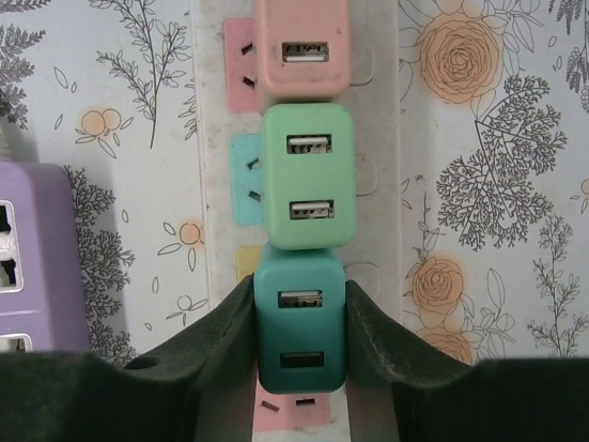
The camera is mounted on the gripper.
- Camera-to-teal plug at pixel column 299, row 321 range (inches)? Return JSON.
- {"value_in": 4.7}
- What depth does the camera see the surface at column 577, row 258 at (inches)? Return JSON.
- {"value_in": 8.1}
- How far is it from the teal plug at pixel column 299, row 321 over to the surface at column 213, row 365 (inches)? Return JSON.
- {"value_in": 1.9}
